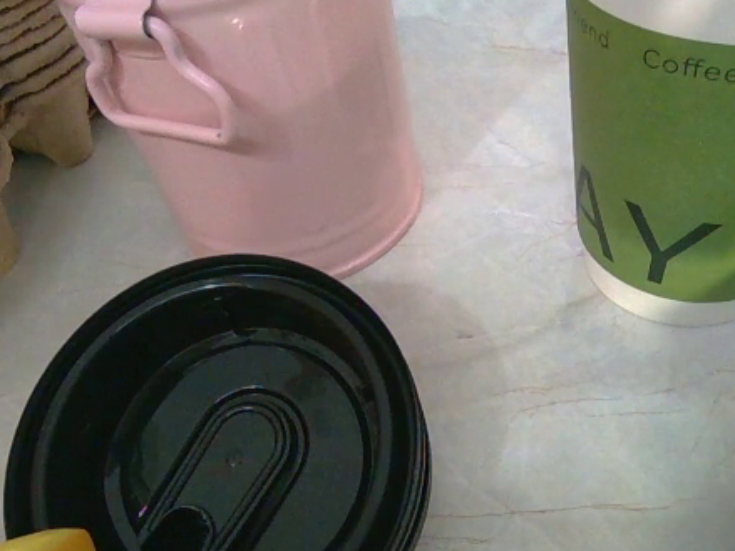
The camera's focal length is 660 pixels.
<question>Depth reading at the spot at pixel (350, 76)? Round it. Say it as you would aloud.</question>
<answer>Eighteen centimetres</answer>
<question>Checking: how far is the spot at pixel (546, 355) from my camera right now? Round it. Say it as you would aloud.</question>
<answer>Nineteen centimetres</answer>
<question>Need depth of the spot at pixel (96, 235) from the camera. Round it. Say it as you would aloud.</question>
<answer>Twenty-seven centimetres</answer>
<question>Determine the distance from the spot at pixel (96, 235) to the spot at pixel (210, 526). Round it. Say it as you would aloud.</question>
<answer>Sixteen centimetres</answer>
